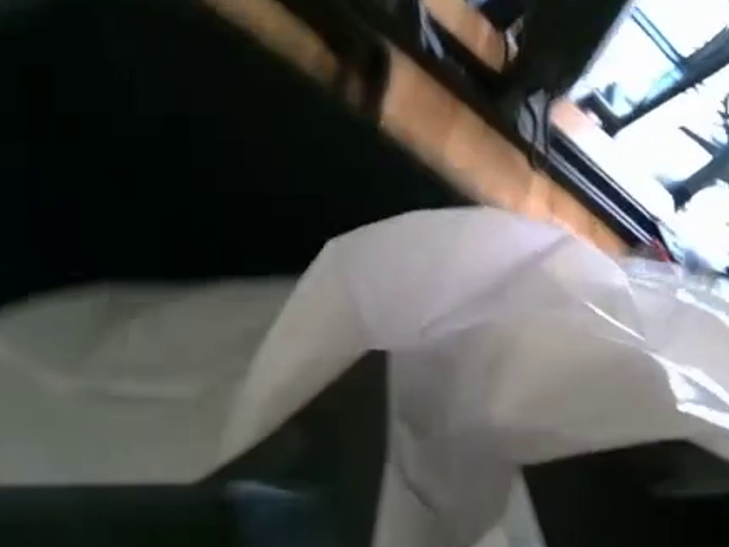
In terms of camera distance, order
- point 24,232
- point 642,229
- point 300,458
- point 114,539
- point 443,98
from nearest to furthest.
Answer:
point 114,539
point 300,458
point 24,232
point 443,98
point 642,229

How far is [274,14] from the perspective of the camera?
54.0cm

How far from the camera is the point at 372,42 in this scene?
1.892 ft

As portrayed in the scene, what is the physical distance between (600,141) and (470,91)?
27.1cm

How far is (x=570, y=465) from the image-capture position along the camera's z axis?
2.90 inches

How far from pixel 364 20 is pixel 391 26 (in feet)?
0.145

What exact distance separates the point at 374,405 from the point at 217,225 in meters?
0.271

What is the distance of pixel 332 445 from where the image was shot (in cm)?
6.6

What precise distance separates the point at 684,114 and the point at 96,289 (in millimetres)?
3120

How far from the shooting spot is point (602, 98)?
2509 millimetres

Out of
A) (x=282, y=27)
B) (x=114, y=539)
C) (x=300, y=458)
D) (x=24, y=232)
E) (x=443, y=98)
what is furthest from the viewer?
(x=443, y=98)

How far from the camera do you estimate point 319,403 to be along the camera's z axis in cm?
7.9

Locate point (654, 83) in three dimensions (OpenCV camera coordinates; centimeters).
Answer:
(139.1, -91.2, 249.6)

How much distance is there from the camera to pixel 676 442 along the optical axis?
0.207ft

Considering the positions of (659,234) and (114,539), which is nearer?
(114,539)

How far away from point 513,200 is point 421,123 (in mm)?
148

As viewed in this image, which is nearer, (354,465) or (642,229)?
(354,465)

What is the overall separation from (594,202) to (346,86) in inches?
15.51

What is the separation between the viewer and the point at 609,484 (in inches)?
2.49

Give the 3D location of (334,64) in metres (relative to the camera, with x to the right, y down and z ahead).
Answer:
(-0.029, -0.213, 0.559)

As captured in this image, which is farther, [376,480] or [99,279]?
[99,279]

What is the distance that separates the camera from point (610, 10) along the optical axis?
531 millimetres

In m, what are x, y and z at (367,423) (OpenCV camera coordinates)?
(0.001, 0.021, 0.074)
